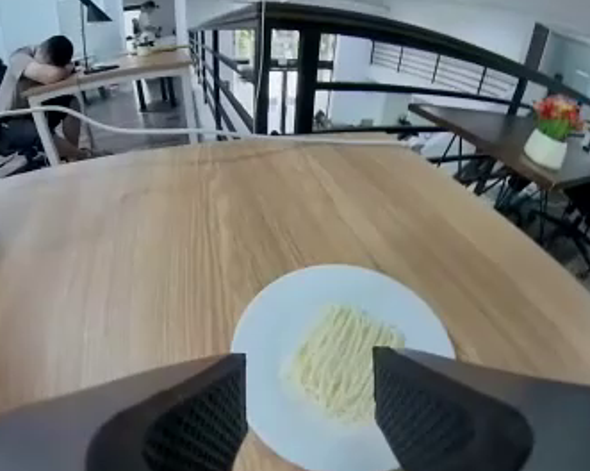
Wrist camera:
**Question:** From this vantage point, how far off is the noodles? Roughly is fine. Write numbers in words. Don't guess: give "none" if it isn't shown.
**Answer:** seventeen centimetres

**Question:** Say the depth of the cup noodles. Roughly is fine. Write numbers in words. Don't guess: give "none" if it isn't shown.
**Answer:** none

